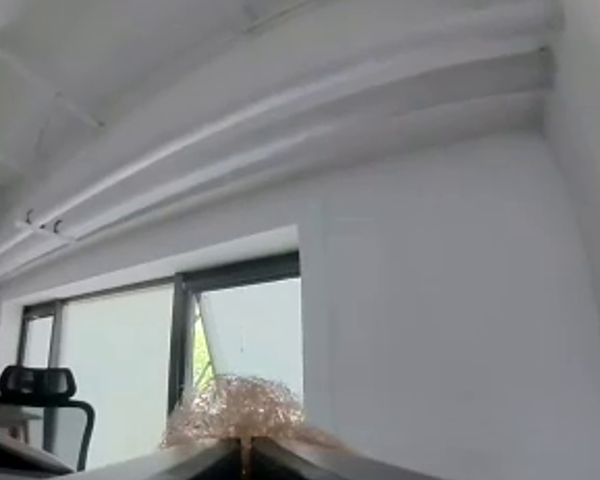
<question>Please report the distance between the lens and the surface at (397, 237).</question>
<answer>Roughly 1.20 metres from the viewpoint.</answer>
<question>Please report the distance between the lens and the surface at (158, 215).</question>
<answer>Roughly 1.70 metres from the viewpoint.</answer>
<question>Please report the distance between the lens and the surface at (30, 424).</question>
<answer>Roughly 0.89 metres from the viewpoint.</answer>
<question>Please report the distance between the lens and the surface at (364, 281).</question>
<answer>Roughly 1.19 metres from the viewpoint.</answer>
<question>Please report the distance between the lens and the surface at (104, 48).</question>
<answer>Roughly 1.84 metres from the viewpoint.</answer>
